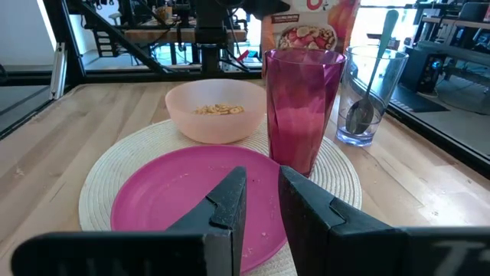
Identify whichever of the big round white placemat and the magenta plate lies farther from the camera. Answer in JSON.
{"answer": "big round white placemat"}
Does the pink translucent cup at (303,70) fit in 2 in of space side to side? Answer in JSON.
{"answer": false}
How far off is the spoon from whoever took this picture in inches? Answer in JSON.
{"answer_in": 15.4}
I'm curious how long the pink translucent cup at (303,70) is. (Unit: inches) Answer in JSON.
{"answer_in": 5.9}
